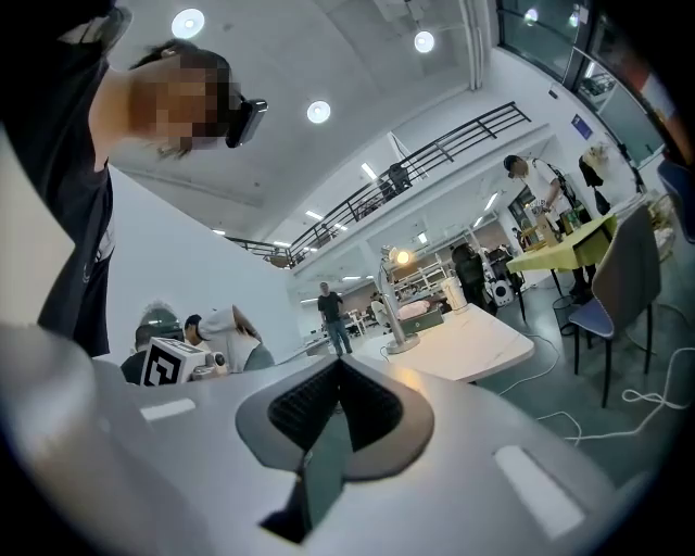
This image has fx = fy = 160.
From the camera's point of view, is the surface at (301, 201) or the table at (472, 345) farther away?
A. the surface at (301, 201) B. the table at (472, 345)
A.
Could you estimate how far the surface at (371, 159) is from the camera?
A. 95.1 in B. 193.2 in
B.
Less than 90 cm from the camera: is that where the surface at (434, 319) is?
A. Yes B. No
A.
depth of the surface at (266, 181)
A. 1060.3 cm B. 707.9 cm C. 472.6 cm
C.
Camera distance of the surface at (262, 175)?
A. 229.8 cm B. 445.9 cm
B.
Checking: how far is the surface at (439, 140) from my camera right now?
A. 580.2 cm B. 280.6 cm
B.
